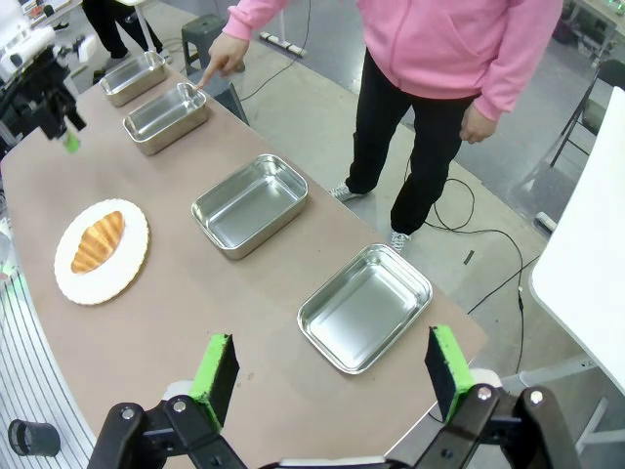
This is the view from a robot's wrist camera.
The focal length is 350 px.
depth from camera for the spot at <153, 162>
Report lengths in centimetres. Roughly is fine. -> 71 centimetres
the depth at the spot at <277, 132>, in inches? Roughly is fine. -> 79 inches
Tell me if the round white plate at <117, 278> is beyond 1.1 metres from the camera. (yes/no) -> no
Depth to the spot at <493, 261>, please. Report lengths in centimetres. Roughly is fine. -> 156 centimetres
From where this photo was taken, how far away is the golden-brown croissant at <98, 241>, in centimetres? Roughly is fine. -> 57 centimetres
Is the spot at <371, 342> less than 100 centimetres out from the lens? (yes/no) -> yes
